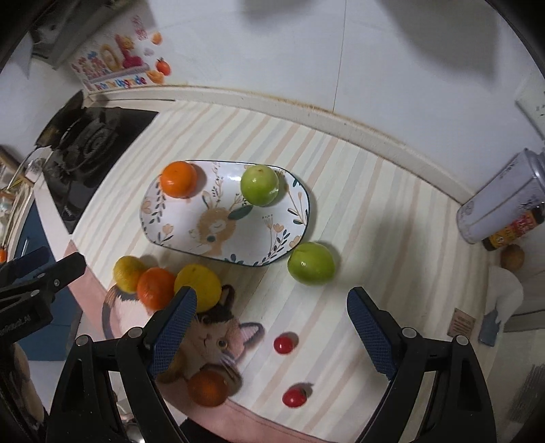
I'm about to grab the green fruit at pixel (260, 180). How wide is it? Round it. 5cm
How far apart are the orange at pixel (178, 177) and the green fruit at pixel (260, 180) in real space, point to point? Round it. 13cm
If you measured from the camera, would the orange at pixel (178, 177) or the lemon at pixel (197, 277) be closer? the lemon
